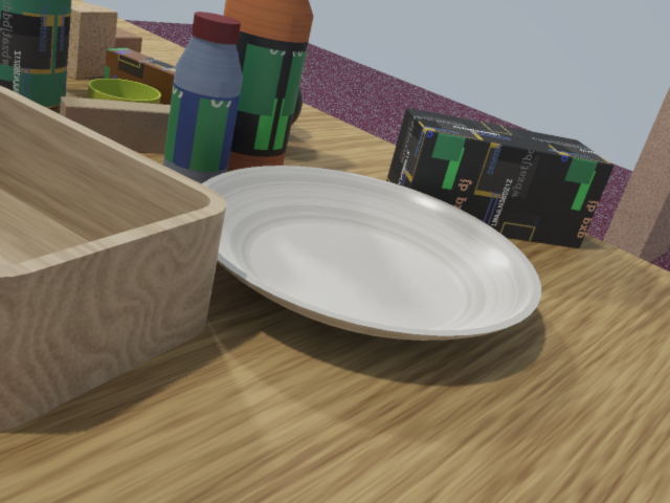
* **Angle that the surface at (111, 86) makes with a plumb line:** 3 degrees
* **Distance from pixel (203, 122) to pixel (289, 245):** 10.5 centimetres
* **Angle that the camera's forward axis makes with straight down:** 65 degrees
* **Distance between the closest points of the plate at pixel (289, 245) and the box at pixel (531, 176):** 0.5 centimetres
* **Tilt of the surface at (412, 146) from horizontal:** 90 degrees
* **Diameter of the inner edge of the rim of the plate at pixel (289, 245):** 19.7 centimetres
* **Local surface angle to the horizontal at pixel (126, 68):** 90 degrees
